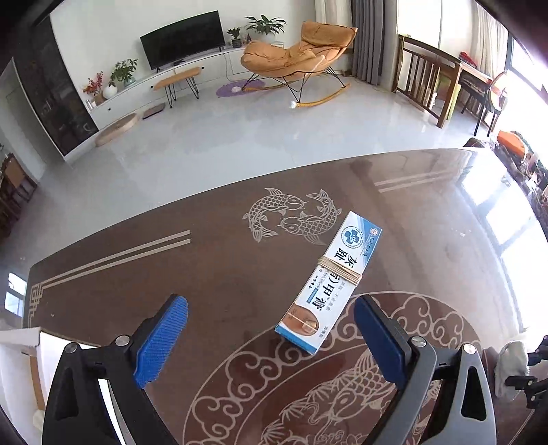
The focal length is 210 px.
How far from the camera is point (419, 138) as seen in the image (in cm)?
113.0

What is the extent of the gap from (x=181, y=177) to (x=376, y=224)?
1143 mm

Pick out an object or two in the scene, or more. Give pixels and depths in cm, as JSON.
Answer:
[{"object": "blue-and-white carton", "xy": [328, 284], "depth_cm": 17.8}]

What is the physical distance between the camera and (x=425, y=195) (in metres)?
0.245

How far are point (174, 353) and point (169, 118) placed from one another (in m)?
2.074

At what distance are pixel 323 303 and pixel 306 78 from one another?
1709mm

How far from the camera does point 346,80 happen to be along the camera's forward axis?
171.9 cm

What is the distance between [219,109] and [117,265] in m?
1.726

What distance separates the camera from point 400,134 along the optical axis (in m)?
1.156

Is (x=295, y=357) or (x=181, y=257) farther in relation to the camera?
(x=181, y=257)

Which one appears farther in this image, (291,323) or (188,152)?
(188,152)

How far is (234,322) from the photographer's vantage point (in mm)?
193

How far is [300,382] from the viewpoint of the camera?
15.6 cm

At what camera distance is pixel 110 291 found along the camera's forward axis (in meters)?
0.221

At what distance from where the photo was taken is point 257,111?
55.92 inches

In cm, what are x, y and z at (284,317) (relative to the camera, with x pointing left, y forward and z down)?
(-1.3, 16.6, 6.7)

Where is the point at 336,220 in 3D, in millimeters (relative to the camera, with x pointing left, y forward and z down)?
(-80, 238, -19)

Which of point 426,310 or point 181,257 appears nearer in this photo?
point 426,310
